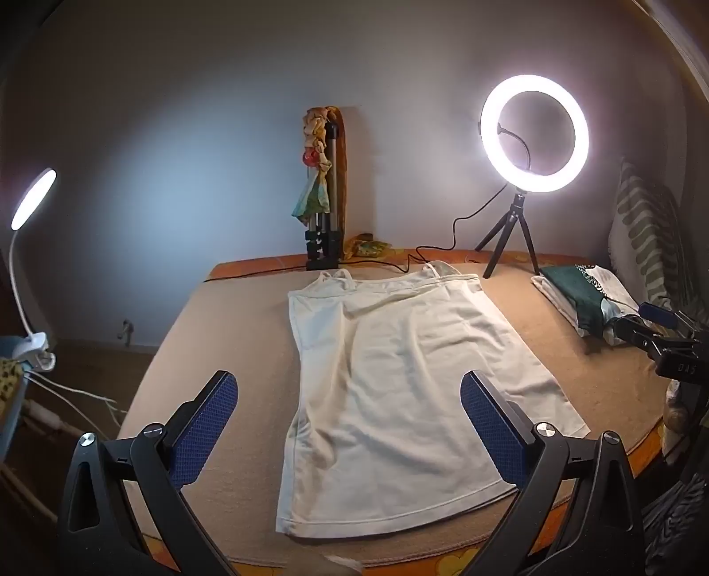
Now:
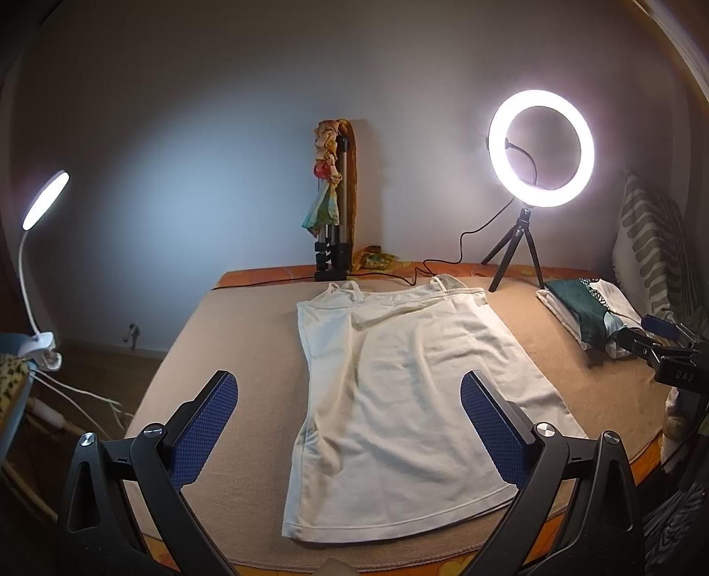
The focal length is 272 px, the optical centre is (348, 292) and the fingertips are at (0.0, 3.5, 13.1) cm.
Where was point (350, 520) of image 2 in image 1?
[344, 515]
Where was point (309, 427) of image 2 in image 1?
[300, 419]
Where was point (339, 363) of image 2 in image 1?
[331, 352]
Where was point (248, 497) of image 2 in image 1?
[241, 493]
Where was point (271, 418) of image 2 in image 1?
[263, 410]
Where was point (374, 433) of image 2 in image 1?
[368, 425]
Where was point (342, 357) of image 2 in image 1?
[334, 346]
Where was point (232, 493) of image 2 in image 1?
[225, 488]
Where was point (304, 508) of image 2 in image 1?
[297, 503]
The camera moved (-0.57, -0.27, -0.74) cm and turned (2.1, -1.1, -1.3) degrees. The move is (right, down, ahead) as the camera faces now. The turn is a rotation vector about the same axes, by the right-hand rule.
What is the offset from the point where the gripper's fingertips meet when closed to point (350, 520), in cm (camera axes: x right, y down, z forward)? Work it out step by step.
Match in image 1: (344, 515)
Lens distortion: too large to triangulate
Depth ≈ 17.5 cm
Right of the camera ≈ 0.1 cm
Down from the camera ≈ 20.0 cm
From the fingertips = (right, down, depth) - fingertips = (0.1, 20.0, 17.5) - (0.0, 3.5, 13.1) = (0.1, 16.5, 4.4) cm
Would the fingertips close on that exact spot? no
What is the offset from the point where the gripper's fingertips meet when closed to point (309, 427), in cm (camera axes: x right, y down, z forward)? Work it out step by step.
Match in image 1: (300, 419)
Lens distortion: small
With the camera's turn undone = (300, 419) rotated by (-2.1, 1.1, 1.3) degrees = (302, 430)
Shift in x = 302 - 309 = -7 px, too small to triangulate
Depth ≈ 24.3 cm
Right of the camera ≈ -3.9 cm
Down from the camera ≈ 13.4 cm
From the fingertips = (right, down, depth) - fingertips = (-3.9, 13.4, 24.3) - (0.0, 3.5, 13.1) = (-3.9, 9.9, 11.2) cm
Would the fingertips close on that exact spot? no
